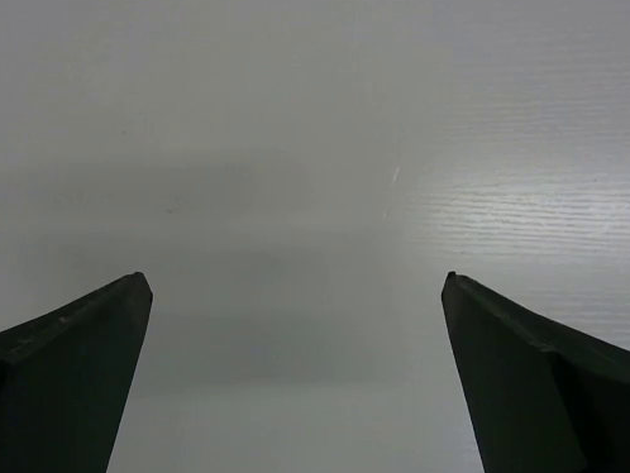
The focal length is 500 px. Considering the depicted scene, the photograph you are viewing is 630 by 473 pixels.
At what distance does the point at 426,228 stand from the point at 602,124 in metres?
0.10

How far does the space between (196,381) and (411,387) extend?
116 mm

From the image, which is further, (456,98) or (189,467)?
(189,467)

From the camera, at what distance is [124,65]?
26.9 centimetres

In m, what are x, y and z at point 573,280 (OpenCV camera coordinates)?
(0.133, 0.022, 0.253)

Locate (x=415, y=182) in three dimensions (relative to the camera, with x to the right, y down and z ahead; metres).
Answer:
(0.052, -0.028, 0.258)

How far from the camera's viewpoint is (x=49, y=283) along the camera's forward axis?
0.28 metres

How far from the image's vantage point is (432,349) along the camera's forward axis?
0.26 m

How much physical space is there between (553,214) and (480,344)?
0.16 metres

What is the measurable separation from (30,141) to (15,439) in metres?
0.24

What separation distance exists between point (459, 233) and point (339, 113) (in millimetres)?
89

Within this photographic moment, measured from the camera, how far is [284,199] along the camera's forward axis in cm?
26.5

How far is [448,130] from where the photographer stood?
0.26 m

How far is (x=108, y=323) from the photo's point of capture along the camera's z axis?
0.403 feet

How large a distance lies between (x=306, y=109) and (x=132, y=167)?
0.10 meters

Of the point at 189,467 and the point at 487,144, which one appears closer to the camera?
the point at 487,144

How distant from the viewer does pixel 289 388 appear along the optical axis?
0.27 m

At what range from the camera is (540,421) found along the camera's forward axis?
0.09m

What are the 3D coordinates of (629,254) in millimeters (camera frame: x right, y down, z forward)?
(160, 9, 250)

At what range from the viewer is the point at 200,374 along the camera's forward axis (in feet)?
0.90
